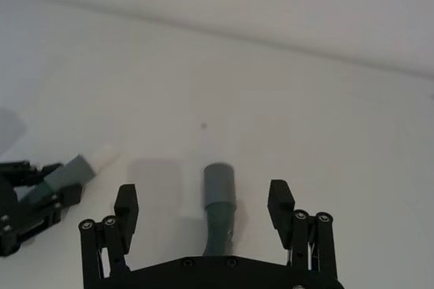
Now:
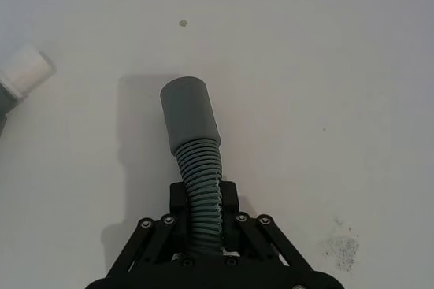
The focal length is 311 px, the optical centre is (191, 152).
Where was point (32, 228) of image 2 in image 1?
hidden
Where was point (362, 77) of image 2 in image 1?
[304, 192]
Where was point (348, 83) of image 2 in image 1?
[296, 195]
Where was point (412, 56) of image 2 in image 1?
[334, 179]
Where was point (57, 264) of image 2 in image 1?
out of view
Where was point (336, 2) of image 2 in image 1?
[288, 145]
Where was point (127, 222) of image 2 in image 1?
hidden
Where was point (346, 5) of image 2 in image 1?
[294, 147]
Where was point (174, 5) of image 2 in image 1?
[190, 144]
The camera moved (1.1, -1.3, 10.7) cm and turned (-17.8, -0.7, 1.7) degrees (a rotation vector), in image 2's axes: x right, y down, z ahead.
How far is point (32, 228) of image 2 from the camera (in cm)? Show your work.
In image 1: hidden, so can't triangulate
Depth ~ 15.0 cm
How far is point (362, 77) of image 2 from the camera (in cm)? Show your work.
In image 1: (304, 192)
Lens distortion: small
Corrected for the turn = (304, 192) rotated by (17.8, 0.7, -1.7) degrees = (309, 91)
Parallax in x = 309 - 362 = -53 px
Pixels from centre = 309 - 191 = 118 px
Depth = (focal length * move right - pixels from centre * move ahead) / parallax = (311 * 1.1 - 118 * 10.7) / (-53) = (342.1 - 1262.6) / (-53) = -920.5 / (-53) = 17.4 cm
